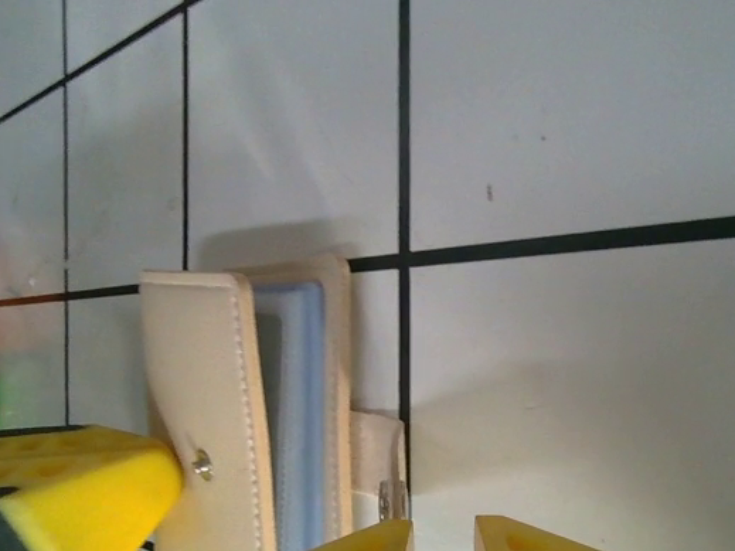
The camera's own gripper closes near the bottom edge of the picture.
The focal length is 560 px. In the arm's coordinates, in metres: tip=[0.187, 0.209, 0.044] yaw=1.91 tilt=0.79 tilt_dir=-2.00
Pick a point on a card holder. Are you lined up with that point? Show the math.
Card holder: at (247, 346)
Spot straight below the gripper: (535, 506)
Error right in the picture ~ -0.059 m
Error up in the picture ~ 0.035 m
Picture right, in the arm's axes = (cos(yaw), sin(yaw)) = (cos(1.91), sin(1.91)) = (-0.333, 0.943)
Picture up, in the arm's axes = (-sin(yaw), cos(yaw)) = (-0.943, -0.333)
Move = error right * picture right + error up * picture up = -0.059 * (-0.333, 0.943) + 0.035 * (-0.943, -0.333) = (-0.013, -0.067) m
Target = tip + move = (0.187, 0.209) + (-0.013, -0.067) = (0.174, 0.142) m
Distance to move = sqrt((-0.013)**2 + (-0.067)**2) = 0.068 m
Lined up (within 0.02 m)? 0.068 >= 0.02, so no
